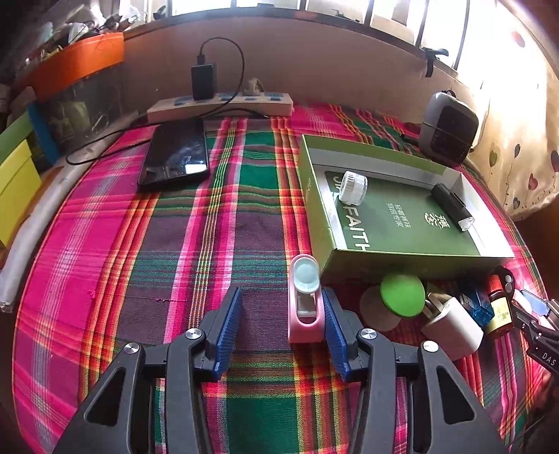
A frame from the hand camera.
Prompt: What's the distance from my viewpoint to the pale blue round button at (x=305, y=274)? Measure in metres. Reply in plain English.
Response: Somewhere near 0.117 m.

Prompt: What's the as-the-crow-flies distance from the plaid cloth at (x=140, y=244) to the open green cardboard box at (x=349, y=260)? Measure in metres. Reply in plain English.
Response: The distance is about 0.149 m.

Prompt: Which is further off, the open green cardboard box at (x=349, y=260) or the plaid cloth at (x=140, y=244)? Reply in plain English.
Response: The farther one is the plaid cloth.

